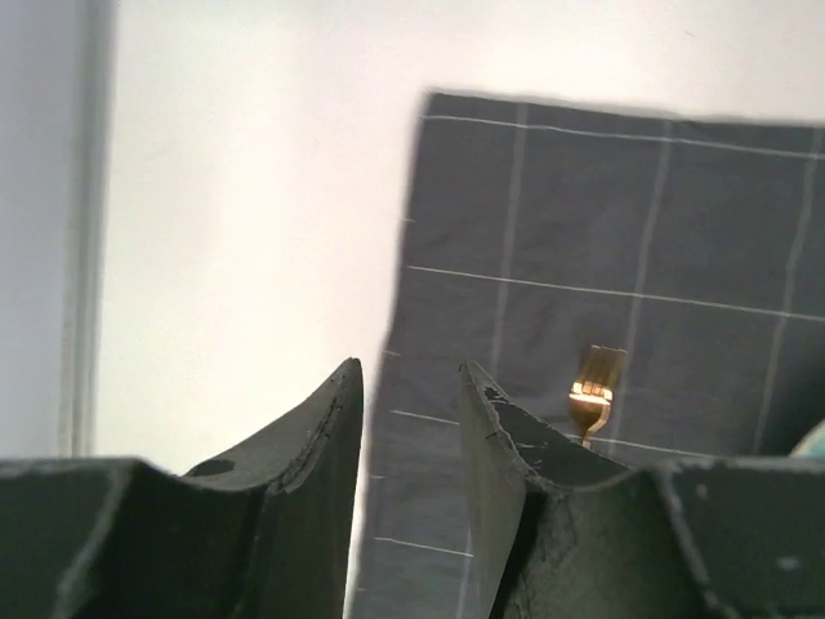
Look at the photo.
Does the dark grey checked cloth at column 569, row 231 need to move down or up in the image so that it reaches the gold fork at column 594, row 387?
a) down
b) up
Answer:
a
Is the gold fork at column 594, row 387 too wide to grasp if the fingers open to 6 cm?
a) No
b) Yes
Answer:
a
